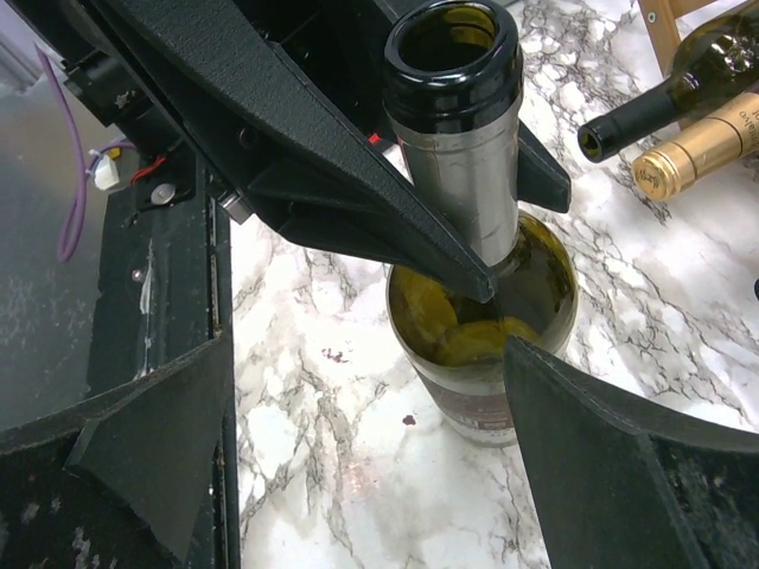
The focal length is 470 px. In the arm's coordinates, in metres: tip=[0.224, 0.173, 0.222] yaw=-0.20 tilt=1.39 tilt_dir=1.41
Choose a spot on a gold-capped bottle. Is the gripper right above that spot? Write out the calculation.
Gold-capped bottle: at (726, 135)
Spot straight below the gripper: (437, 458)
Gap right in the picture ≈ 0.170 m
Gap up in the picture ≈ 0.123 m
Picture right, in the arm's axes = (cos(yaw), sin(yaw)) = (cos(-0.20), sin(-0.20)) = (0.980, -0.199)
Picture up, in the arm's axes = (-sin(yaw), cos(yaw)) = (0.199, 0.980)
Move = gap right × picture right + gap up × picture up = 0.170 × (0.980, -0.199) + 0.123 × (0.199, 0.980) = (0.191, 0.087) m
Target = tip + move = (0.224, 0.173) + (0.191, 0.087) = (0.415, 0.260) m
Distance to move = √(0.191² + 0.087²) = 0.210 m
Lined up (within 0.02 m)? 0.210 ≥ 0.02, so no
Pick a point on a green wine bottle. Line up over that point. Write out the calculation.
Green wine bottle: at (715, 62)
Spot straight below the gripper: (437, 458)
Gap right in the picture ≈ 0.215 m
Gap up in the picture ≈ 0.228 m
Picture right, in the arm's axes = (cos(yaw), sin(yaw)) = (cos(-0.20), sin(-0.20)) = (0.980, -0.199)
Picture up, in the arm's axes = (-sin(yaw), cos(yaw)) = (0.199, 0.980)
Move = gap right × picture right + gap up × picture up = 0.215 × (0.980, -0.199) + 0.228 × (0.199, 0.980) = (0.256, 0.181) m
Target = tip + move = (0.224, 0.173) + (0.256, 0.181) = (0.480, 0.354) m
Distance to move = √(0.256² + 0.181²) = 0.314 m
Already lined up (within 0.02 m)? 0.314 ≥ 0.02, so no
